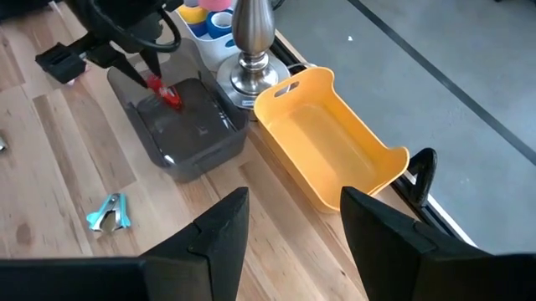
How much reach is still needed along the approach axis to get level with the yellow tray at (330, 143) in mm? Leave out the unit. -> 326
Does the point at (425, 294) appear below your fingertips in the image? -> yes
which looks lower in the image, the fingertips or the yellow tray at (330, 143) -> the fingertips
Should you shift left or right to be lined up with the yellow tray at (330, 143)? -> right
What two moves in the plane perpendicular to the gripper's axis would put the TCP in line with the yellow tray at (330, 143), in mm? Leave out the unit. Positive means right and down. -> (82, 90)
